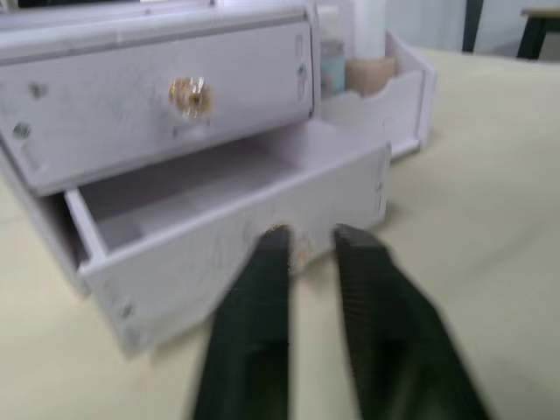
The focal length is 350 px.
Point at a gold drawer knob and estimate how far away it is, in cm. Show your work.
Position in the image: (189, 92)
Endpoints: (169, 98), (211, 98)
Span in the image = 211 − 169 = 42 px
True span ≈ 2.1 cm
Depth = focal length × true span / span in the image = 350 × 2.1 / 42 = 17.5 cm
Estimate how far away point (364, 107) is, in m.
0.25
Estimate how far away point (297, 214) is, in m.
0.17
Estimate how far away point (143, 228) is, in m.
0.20
